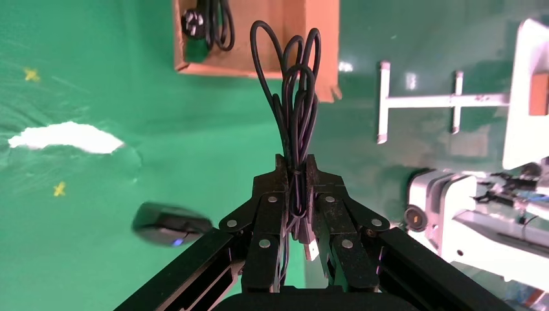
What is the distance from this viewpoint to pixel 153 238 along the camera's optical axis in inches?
14.94

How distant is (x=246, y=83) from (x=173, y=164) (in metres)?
0.160

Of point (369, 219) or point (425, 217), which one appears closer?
point (369, 219)

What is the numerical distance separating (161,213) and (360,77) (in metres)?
1.547

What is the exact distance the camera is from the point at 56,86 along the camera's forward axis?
0.305 metres

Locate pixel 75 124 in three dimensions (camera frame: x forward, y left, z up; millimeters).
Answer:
(319, 229, 39)

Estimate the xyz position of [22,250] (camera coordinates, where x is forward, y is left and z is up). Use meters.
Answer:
(0.309, 0.280, -0.101)

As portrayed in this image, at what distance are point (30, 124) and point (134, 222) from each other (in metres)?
0.160

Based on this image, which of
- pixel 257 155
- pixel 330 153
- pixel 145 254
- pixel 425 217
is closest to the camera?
pixel 145 254

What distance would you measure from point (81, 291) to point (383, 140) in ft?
6.032

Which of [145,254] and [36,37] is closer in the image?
[36,37]

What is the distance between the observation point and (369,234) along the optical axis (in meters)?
0.098

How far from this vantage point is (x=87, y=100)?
12.68 inches

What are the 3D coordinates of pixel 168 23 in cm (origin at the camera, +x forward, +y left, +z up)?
(35.7, 13.8, 17.2)

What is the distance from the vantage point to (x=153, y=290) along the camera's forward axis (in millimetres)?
74

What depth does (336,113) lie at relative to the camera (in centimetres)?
162.6

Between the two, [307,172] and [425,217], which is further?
[425,217]

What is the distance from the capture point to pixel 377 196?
6.457 feet

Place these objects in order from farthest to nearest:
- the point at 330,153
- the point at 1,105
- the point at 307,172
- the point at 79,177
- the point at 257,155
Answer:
the point at 330,153 > the point at 257,155 > the point at 79,177 > the point at 1,105 > the point at 307,172

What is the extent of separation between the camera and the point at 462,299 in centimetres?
7.0

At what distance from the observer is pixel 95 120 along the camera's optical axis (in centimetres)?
32.9

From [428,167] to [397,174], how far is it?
0.386m

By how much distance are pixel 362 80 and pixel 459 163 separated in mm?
1326
